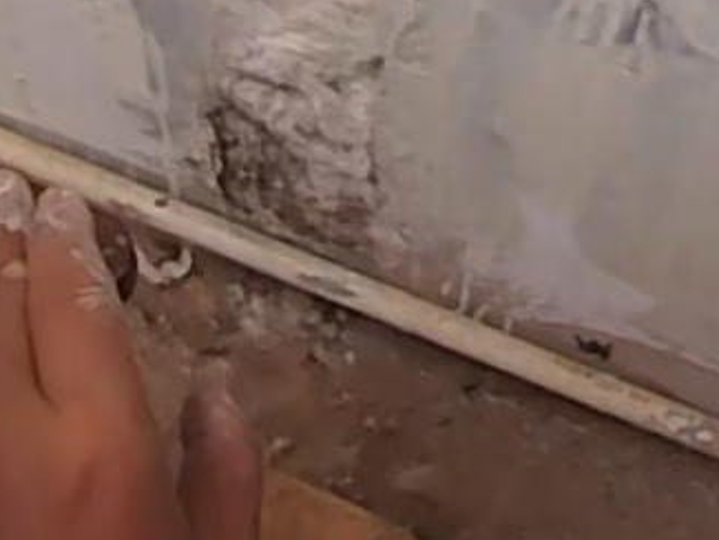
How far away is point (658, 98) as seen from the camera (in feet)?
1.91

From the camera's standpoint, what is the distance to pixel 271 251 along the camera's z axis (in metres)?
0.81

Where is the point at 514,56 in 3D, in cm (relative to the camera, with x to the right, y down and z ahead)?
(7.4, -10.0, 60.6)

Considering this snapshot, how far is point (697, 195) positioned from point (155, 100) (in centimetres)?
32.5

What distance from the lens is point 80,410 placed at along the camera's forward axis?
28.2 cm

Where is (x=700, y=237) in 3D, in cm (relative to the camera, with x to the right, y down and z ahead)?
(17.6, -1.6, 64.9)

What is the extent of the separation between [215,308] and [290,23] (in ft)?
0.93

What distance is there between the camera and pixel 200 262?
0.90m

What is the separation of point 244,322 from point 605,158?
0.32 metres

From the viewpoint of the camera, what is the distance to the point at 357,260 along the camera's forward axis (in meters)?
0.81

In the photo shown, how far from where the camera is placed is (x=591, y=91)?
1.970 feet

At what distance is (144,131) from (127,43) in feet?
0.24

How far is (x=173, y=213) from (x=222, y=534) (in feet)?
1.77

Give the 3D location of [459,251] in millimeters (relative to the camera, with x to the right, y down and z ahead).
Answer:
(60, -11, 758)

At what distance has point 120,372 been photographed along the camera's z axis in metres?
0.29

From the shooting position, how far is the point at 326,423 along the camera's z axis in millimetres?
842

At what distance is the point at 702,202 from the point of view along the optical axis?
628 mm

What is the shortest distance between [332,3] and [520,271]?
0.20 metres
